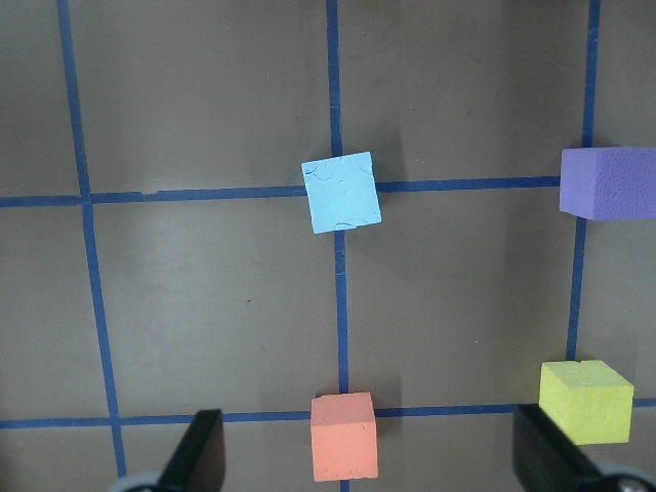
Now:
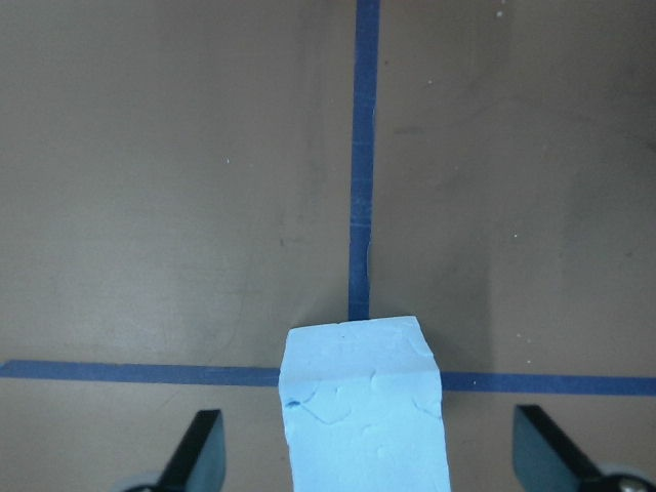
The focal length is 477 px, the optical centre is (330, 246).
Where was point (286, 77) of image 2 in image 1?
[294, 34]
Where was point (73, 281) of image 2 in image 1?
[192, 145]
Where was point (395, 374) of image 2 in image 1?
[351, 157]
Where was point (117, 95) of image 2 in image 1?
[213, 48]
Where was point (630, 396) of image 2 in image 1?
[477, 189]
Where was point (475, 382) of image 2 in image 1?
[398, 186]
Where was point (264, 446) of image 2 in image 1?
[293, 229]
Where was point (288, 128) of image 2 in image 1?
[297, 60]
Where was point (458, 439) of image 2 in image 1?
[392, 218]
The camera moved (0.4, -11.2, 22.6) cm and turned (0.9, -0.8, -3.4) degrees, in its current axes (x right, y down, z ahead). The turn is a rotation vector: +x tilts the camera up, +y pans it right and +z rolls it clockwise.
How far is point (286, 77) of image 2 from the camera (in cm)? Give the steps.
Same point in image 1: (294, 34)
Lens distortion: small
Without the rotation = (294, 34) rotated by (-0.9, 0.8, 3.4) degrees = (313, 42)
Disparity in y = 42 - 77 = -35 px
Pixels from centre = 42 - 246 = -204 px
Depth = (focal length * move down - pixels from centre * move ahead) / disparity = (477 * (-11.2) - (-204) * 22.6) / (-35) = (-5342.4 - (-4610.4)) / (-35) = -732 / (-35) = 20.9 cm
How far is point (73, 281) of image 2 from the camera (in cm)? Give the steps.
Same point in image 1: (192, 145)
Lens distortion: small
Without the rotation = (192, 145) rotated by (-0.9, 0.8, 3.4) degrees = (206, 145)
Disparity in y = 145 - 281 = -136 px
Pixels from centre = 145 - 246 = -101 px
Depth = (focal length * move down - pixels from centre * move ahead) / disparity = (477 * (-11.2) - (-101) * 22.6) / (-136) = (-5342.4 - (-2282.6)) / (-136) = -3059.8 / (-136) = 22.5 cm
